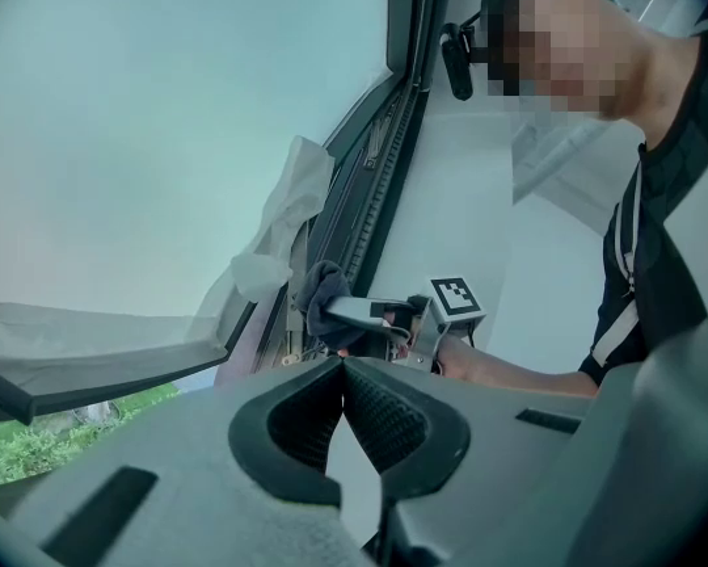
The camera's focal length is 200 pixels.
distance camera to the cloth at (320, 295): 237 millimetres
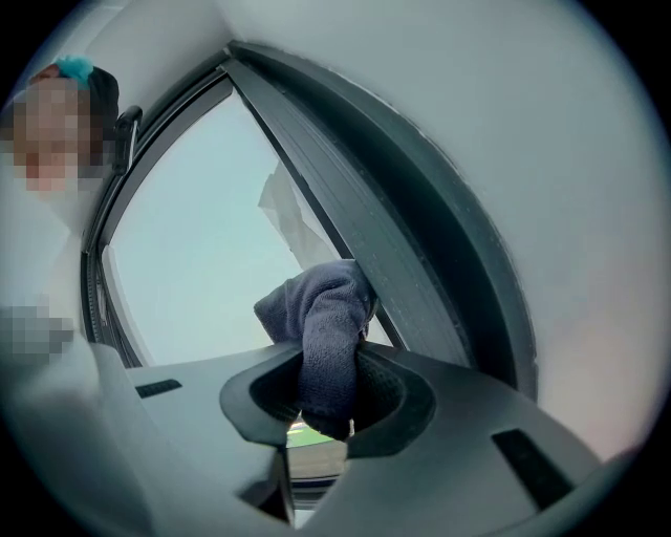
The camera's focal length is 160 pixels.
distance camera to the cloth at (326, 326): 86 millimetres
